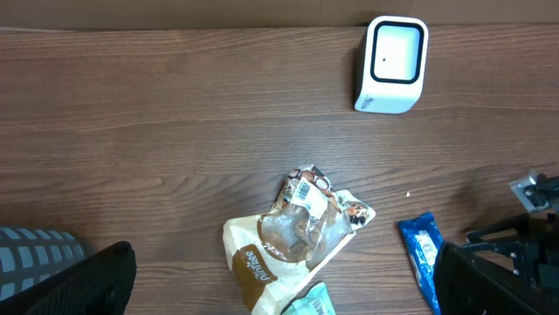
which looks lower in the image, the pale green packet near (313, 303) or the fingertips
the pale green packet near (313, 303)
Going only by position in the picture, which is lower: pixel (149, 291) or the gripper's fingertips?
pixel (149, 291)
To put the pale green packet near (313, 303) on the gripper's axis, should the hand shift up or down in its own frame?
down
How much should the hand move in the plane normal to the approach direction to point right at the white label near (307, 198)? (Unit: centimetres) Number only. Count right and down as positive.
[3.7, 14.6]
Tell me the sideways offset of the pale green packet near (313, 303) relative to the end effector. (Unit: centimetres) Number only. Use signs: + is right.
4.4
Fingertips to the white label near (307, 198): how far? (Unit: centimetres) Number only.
29.5
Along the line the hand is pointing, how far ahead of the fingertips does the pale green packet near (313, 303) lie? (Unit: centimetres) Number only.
18.9
